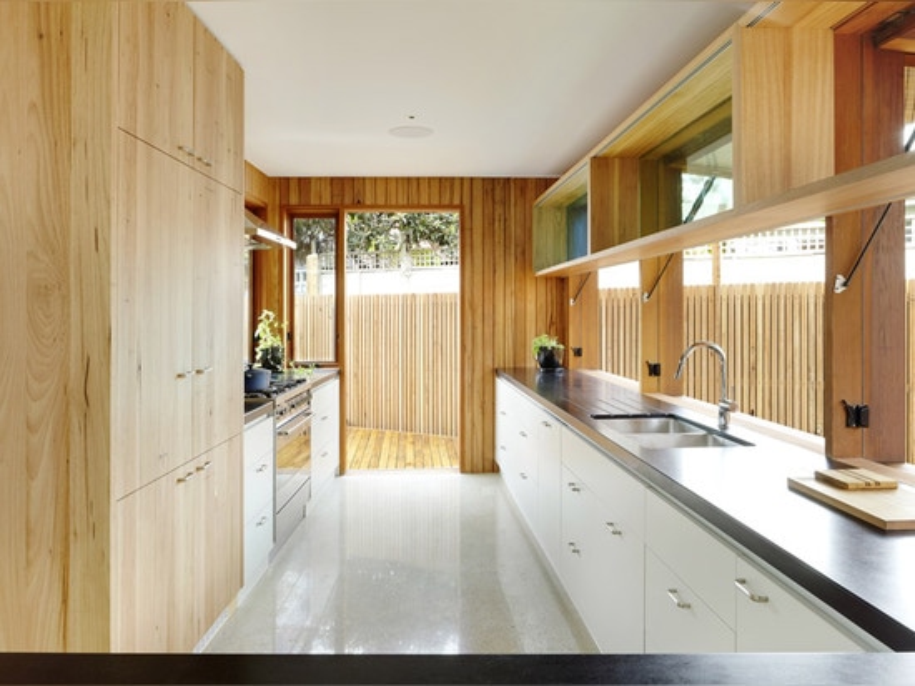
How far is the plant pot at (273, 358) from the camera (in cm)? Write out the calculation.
Opposite edges: (273, 344), (273, 372)
Actual span ~ 19.7 cm
Span in the image = 372 - 344 = 28 px
Focal length ~ 600 px
Depth = focal length * actual span / span in the image = 600 * 19.7 / 28 = 422.1 cm
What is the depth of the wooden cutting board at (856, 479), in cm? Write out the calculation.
Opposite edges: (816, 479), (895, 480)
Actual span ~ 19.5 cm
Span in the image = sqrt((895 - 816)**2 + (480 - 479)**2) = 79 px
Depth = focal length * actual span / span in the image = 600 * 19.5 / 79 = 148.1 cm
